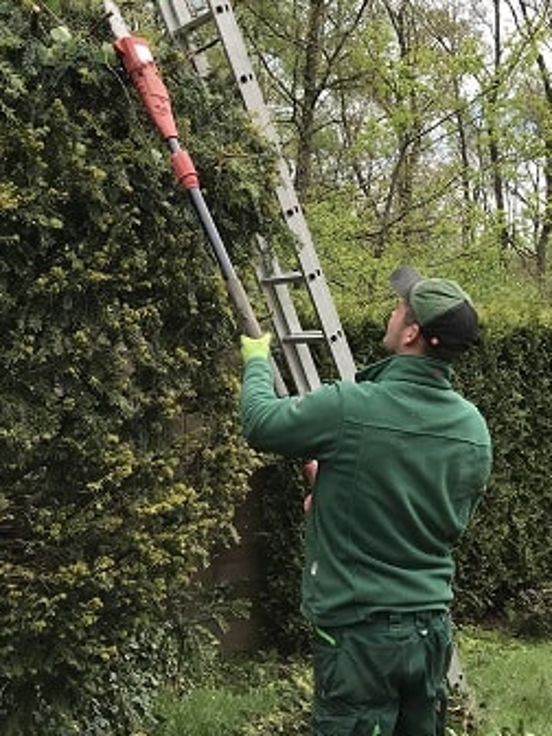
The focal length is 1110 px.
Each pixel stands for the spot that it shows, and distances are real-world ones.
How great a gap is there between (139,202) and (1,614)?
1.52 m

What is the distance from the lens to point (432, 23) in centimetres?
2086

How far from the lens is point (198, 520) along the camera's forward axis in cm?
428

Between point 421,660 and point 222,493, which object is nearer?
point 421,660

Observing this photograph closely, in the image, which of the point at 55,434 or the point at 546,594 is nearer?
the point at 55,434

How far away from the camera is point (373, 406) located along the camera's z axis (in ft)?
10.2

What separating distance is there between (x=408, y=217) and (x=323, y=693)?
1045 cm

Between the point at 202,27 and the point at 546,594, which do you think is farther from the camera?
the point at 546,594

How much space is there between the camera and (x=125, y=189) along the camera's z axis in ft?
12.7

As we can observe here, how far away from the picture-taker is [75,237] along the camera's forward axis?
3.90 m

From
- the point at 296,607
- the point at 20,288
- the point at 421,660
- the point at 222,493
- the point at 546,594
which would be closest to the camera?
the point at 421,660

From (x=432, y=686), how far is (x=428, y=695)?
3cm

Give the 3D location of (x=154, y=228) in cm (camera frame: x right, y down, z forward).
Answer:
(-44, -51, 404)

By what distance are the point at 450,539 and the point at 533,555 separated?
209 inches

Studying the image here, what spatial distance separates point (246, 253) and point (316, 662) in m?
1.92

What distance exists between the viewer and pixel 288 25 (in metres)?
16.0

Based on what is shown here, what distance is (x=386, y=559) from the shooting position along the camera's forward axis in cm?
316

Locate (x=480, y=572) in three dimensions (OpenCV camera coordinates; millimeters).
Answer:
(1500, 1500, 8120)

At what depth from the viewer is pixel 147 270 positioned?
4.05 m

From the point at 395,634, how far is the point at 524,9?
86.2ft

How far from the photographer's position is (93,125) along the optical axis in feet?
12.6

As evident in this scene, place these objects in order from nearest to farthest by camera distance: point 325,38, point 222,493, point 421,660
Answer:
point 421,660, point 222,493, point 325,38

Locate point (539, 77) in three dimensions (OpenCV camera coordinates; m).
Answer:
(6.01, -6.61, 25.19)
